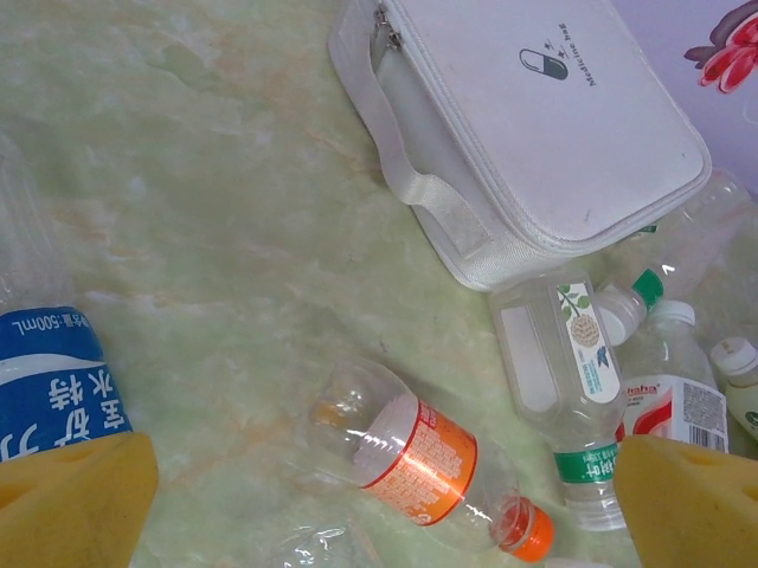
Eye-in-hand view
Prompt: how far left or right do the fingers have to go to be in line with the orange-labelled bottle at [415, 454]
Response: right by 1.5cm

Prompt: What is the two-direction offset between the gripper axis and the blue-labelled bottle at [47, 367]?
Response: left by 13.3cm, down by 4.5cm

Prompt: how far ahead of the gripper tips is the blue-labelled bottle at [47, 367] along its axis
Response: 7.1cm

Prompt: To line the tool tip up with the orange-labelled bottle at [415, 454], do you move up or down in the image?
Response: down

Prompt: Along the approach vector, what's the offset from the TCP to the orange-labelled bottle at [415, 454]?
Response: 8.9cm

